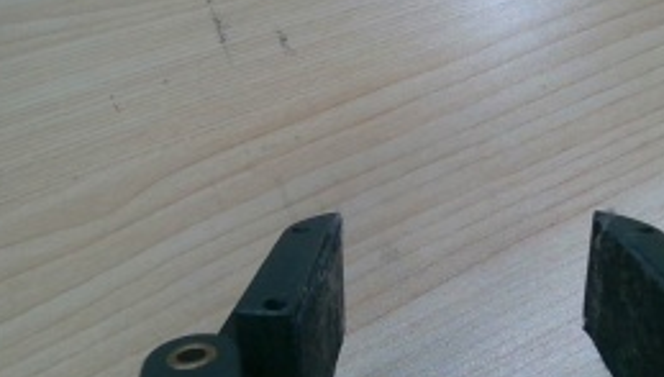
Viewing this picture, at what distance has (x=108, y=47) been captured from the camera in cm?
22.8

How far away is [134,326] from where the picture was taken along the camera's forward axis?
0.509ft

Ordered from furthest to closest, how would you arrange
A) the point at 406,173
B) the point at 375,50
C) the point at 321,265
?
the point at 375,50 → the point at 406,173 → the point at 321,265

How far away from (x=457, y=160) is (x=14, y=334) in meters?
0.134

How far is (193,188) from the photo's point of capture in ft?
0.593

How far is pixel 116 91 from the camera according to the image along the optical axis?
0.697ft

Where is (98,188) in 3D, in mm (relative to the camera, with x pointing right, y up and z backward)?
(-72, 0, -186)

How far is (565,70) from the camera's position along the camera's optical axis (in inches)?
7.36

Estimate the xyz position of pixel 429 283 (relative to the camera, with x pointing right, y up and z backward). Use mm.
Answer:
(27, -26, -148)

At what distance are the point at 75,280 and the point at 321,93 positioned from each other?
0.313ft

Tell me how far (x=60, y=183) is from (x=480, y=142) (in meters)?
0.134

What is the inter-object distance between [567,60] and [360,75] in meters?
0.073

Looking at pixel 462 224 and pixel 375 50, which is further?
pixel 375 50

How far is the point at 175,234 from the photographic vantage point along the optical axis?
171mm

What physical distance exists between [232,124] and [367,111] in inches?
1.80

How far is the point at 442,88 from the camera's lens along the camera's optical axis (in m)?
0.190

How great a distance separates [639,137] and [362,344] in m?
0.108

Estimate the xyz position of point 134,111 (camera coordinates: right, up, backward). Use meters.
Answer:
(-0.067, 0.026, -0.205)

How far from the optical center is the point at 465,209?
16.0 cm

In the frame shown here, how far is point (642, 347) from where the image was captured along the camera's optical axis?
3.01 inches

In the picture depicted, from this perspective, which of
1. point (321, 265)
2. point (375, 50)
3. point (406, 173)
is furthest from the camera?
point (375, 50)

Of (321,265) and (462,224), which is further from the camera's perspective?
(462,224)

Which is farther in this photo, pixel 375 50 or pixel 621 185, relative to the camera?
pixel 375 50
